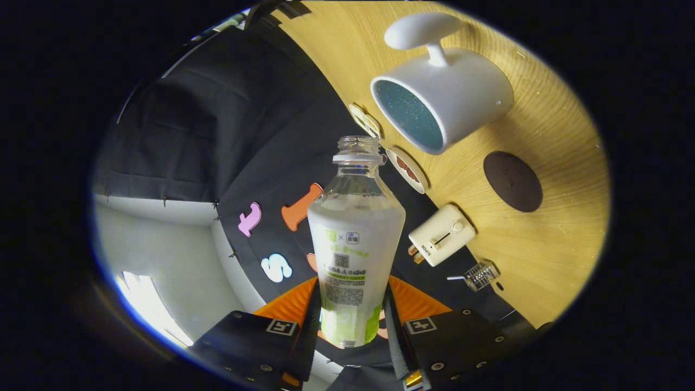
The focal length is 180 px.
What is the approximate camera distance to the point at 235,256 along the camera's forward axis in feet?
3.976

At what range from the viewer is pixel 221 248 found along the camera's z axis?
2096 mm

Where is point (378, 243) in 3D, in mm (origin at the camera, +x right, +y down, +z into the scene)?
(13, 24, 90)

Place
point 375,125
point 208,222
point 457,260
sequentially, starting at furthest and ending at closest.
1. point 208,222
2. point 457,260
3. point 375,125

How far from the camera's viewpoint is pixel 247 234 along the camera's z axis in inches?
44.33

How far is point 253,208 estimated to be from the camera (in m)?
1.106

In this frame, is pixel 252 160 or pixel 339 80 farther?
pixel 252 160

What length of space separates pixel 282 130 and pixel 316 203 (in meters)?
1.231

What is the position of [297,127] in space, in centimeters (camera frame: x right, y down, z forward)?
(-35.8, -55.5, 101.9)

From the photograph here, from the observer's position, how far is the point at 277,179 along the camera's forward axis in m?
1.029

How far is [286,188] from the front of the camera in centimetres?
98.7

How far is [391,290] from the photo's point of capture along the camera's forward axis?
11.2 centimetres

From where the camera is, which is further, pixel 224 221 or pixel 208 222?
pixel 208 222

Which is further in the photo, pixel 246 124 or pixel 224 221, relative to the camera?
pixel 224 221

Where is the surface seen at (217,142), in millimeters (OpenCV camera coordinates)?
(-1021, -525, 977)

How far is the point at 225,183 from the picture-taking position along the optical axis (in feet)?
4.325

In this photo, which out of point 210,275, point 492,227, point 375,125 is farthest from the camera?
point 210,275

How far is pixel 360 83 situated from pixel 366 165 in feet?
1.302

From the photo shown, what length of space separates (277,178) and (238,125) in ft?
1.891

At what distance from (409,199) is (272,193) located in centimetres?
79.9

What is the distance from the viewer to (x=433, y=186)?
45.0cm

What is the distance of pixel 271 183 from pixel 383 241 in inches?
43.48

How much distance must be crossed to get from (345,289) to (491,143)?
0.209m
